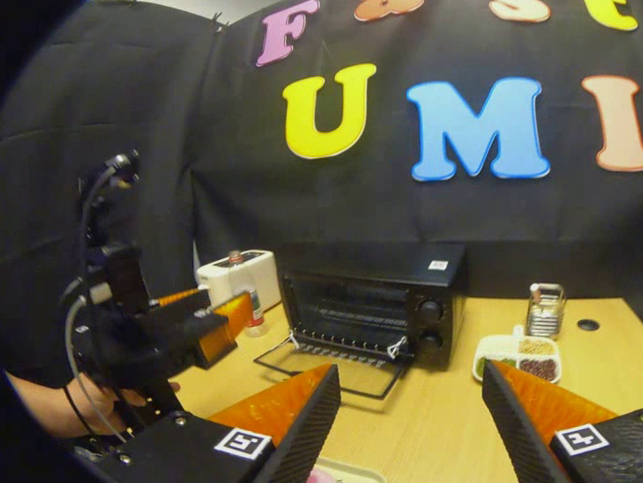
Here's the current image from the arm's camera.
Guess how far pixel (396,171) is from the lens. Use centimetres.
75.5 cm
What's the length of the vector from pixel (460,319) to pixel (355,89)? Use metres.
0.760 m
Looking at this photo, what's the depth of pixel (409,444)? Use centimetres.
29.7 cm
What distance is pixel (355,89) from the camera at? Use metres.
0.773 m
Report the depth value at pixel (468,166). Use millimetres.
639 mm
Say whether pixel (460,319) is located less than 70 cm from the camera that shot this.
yep
